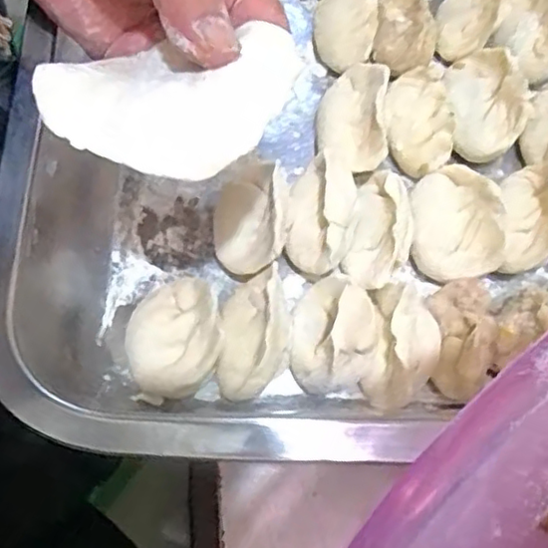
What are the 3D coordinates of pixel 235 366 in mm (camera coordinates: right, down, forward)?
(-16, 38, 272)

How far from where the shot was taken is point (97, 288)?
0.292 m

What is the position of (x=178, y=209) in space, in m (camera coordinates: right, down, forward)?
(-0.046, -0.031, 0.313)

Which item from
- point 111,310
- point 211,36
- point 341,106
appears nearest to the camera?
point 211,36

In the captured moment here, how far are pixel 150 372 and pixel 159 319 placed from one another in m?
0.024

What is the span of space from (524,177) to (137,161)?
0.196 m

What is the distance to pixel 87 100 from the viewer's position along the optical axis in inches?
8.32

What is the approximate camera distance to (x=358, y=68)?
329 mm

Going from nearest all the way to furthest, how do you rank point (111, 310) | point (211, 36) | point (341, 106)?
point (211, 36)
point (111, 310)
point (341, 106)

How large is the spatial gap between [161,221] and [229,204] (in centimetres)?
3.7

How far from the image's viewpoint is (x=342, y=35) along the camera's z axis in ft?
1.123

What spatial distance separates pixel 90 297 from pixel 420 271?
151mm

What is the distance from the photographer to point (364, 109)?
312mm

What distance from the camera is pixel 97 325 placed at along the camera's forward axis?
0.945 feet

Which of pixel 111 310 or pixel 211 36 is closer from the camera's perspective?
pixel 211 36

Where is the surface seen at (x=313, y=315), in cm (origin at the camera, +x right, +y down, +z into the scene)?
(1.6, 1.8, 28.0)

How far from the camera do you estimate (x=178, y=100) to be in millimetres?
210

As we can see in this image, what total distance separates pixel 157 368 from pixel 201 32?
5.12 inches

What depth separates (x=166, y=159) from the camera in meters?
0.199

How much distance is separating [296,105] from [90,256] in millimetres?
136

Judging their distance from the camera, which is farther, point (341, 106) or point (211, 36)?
point (341, 106)

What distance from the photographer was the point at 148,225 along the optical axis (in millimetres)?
310
